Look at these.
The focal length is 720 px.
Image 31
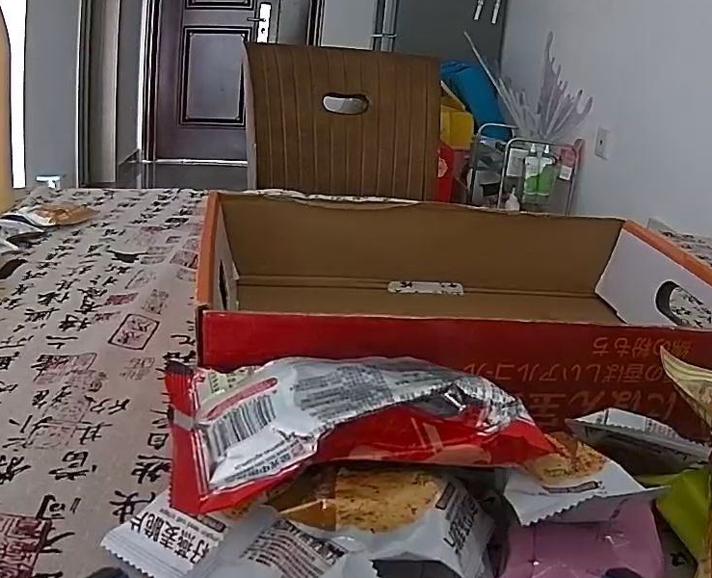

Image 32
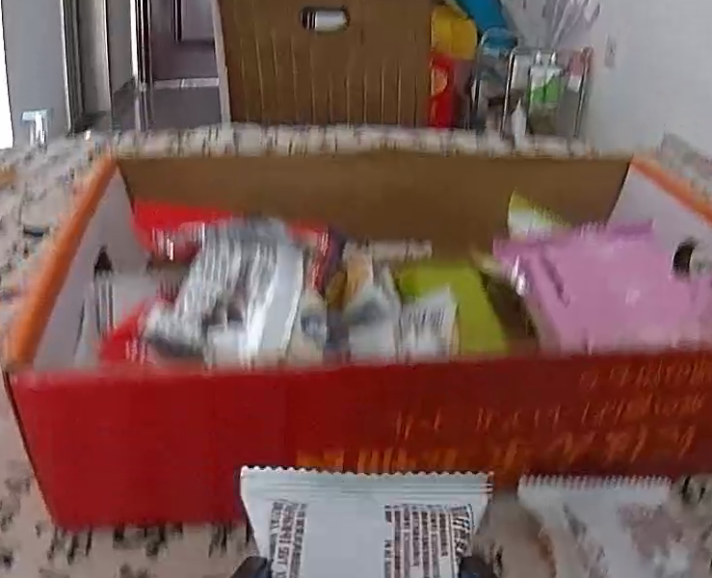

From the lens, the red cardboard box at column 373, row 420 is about 0.225 metres away.
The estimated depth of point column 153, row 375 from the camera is 0.204 metres.
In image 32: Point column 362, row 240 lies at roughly 0.448 metres from the camera.
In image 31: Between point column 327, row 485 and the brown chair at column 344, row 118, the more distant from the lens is the brown chair at column 344, row 118.
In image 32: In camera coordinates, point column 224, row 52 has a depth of 1.143 metres.
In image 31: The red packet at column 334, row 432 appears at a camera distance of 0.242 metres.
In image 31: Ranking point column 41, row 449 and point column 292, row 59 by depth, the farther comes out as point column 292, row 59.
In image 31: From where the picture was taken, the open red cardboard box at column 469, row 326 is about 0.316 metres away.
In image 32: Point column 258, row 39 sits 1.173 metres from the camera.
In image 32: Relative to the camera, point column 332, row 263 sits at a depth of 0.328 metres.
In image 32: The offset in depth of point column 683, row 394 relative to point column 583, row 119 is -1.896 metres.
